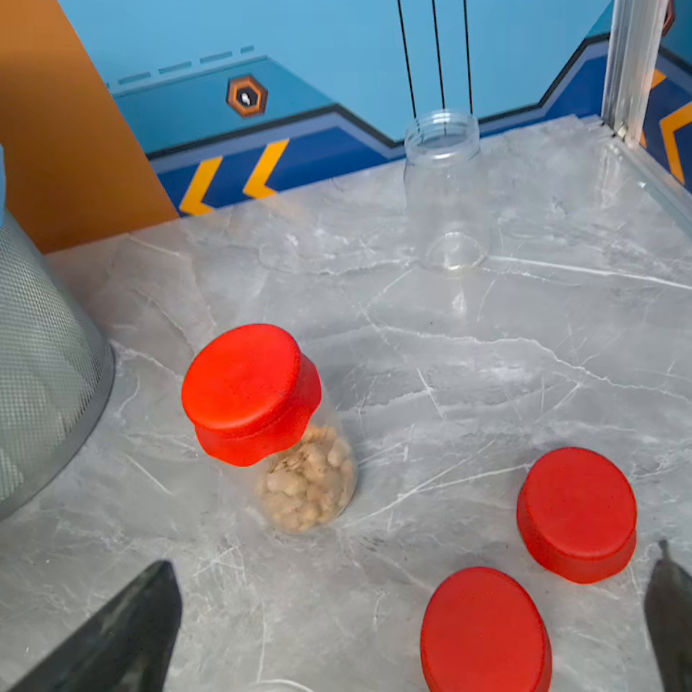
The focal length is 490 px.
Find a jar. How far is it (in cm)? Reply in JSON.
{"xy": [255, 403], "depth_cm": 24.5}
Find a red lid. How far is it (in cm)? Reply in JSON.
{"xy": [487, 650], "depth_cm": 25.0}
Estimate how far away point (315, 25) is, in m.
0.52
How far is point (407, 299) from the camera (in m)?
0.46
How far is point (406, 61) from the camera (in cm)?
56.5
